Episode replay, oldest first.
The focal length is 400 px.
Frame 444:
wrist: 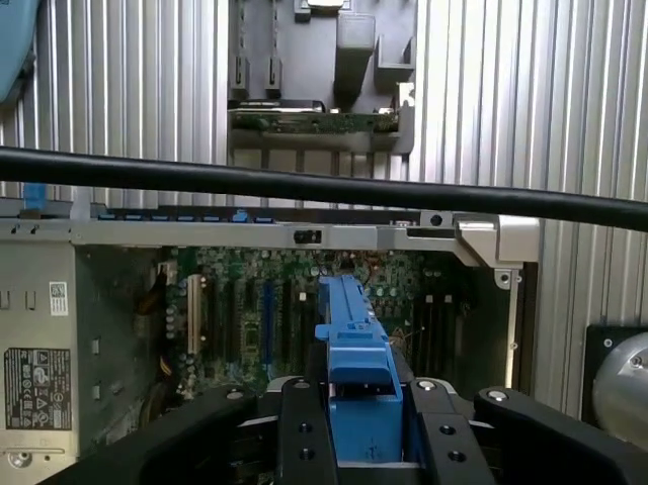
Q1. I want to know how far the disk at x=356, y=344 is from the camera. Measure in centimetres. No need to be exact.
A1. 13

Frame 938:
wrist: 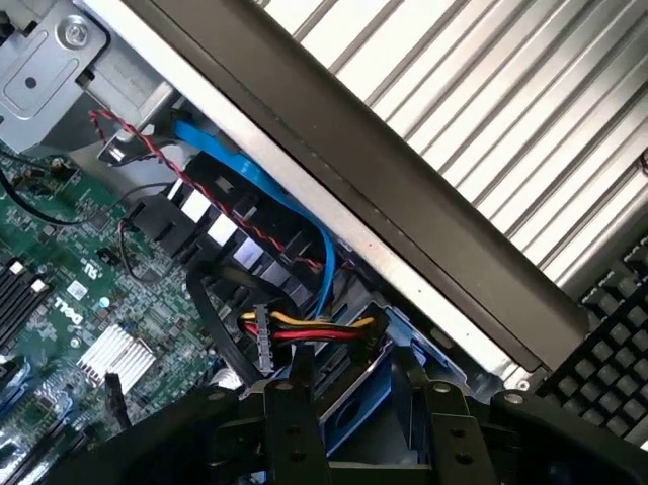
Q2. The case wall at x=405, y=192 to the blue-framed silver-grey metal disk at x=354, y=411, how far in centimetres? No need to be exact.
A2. 13

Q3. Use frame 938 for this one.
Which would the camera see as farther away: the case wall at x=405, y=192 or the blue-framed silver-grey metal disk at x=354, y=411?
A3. blue-framed silver-grey metal disk

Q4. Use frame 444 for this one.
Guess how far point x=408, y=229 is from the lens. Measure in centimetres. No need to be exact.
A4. 30

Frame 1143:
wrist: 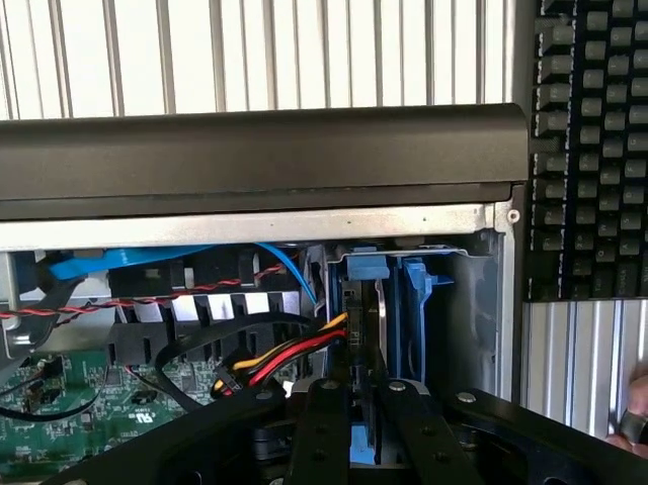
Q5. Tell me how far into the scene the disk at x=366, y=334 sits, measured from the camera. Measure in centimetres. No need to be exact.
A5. 17

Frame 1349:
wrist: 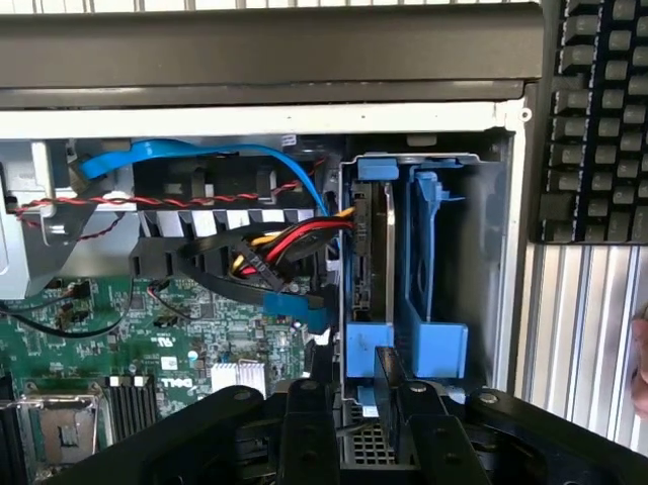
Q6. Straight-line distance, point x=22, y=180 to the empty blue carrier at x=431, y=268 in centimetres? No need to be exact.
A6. 24

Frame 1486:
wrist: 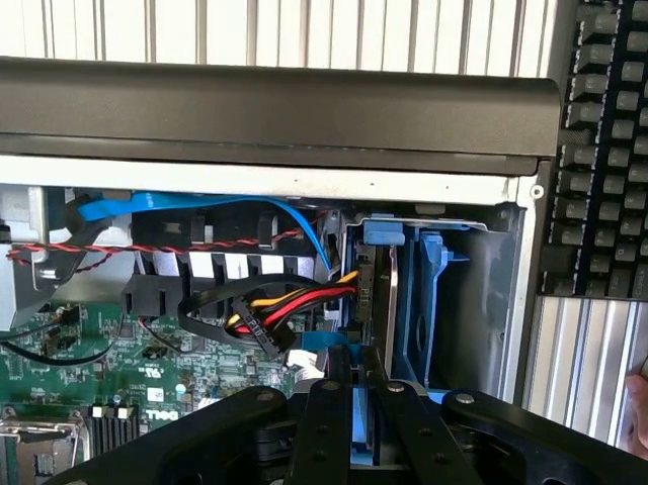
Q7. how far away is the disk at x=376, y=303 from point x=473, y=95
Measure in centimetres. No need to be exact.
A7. 9

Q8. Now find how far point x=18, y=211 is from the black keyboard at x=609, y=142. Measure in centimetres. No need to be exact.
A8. 39

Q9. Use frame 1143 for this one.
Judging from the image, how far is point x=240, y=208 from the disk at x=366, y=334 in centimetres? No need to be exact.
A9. 8

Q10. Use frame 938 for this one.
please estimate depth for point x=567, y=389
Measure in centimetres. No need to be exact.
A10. 31

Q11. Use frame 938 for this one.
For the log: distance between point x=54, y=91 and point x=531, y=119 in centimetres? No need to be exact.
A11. 35

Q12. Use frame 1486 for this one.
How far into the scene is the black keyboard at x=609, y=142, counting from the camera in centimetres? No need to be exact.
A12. 28

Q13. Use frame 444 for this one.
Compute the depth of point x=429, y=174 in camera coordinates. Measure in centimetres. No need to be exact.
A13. 45

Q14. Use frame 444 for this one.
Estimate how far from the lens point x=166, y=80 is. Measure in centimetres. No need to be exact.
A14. 44

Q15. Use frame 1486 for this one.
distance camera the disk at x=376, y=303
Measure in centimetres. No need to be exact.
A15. 18

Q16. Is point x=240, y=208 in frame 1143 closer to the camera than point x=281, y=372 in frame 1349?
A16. yes

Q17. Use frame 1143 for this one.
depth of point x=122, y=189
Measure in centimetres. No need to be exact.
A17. 14

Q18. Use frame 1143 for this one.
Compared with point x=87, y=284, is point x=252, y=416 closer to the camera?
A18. yes

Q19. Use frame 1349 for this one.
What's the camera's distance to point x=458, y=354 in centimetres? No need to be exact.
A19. 18

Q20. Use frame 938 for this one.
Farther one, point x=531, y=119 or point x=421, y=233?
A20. point x=531, y=119

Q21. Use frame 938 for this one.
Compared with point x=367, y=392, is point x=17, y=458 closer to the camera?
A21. no

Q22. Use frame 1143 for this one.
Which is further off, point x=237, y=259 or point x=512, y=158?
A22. point x=237, y=259

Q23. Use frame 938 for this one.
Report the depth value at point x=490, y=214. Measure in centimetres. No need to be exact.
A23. 34

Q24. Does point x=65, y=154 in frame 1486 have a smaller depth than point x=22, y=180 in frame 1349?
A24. yes

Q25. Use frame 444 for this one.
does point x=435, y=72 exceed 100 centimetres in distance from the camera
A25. no

